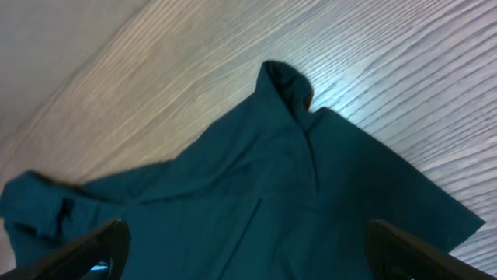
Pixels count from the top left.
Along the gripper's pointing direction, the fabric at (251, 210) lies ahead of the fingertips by 171 mm.
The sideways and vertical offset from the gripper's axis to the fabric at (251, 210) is 5 mm right and 135 mm down.
